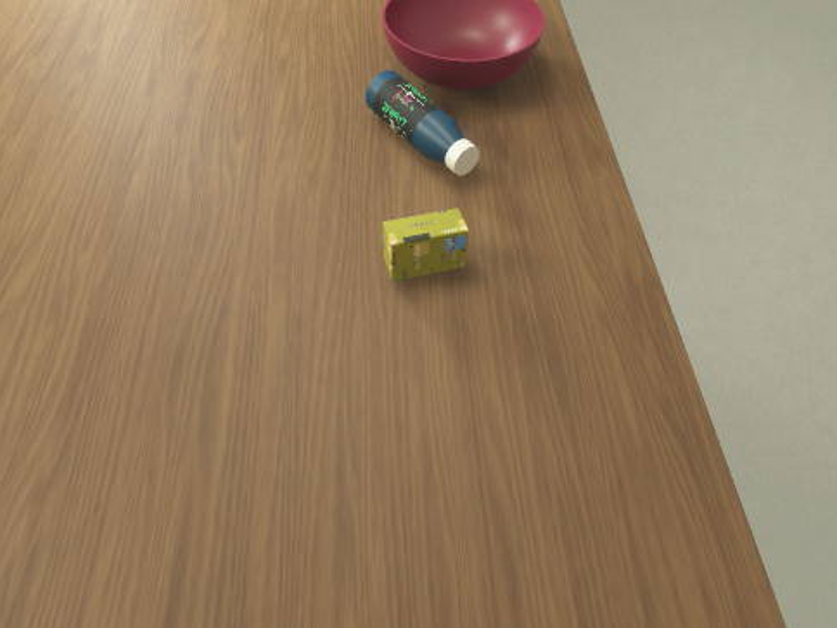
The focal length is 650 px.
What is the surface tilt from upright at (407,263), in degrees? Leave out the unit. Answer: 0
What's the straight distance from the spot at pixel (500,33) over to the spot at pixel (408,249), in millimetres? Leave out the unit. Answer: 363
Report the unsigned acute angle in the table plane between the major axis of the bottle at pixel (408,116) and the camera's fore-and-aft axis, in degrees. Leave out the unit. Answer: 38
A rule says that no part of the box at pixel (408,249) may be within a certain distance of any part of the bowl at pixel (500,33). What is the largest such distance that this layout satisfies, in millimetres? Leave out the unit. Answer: 185
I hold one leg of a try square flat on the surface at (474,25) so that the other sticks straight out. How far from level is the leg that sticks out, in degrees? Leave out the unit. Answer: 46
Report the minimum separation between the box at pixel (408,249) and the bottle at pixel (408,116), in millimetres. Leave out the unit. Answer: 76
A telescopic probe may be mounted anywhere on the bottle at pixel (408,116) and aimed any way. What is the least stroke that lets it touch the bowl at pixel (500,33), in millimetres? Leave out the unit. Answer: 15
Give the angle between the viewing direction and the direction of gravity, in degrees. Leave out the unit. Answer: 38
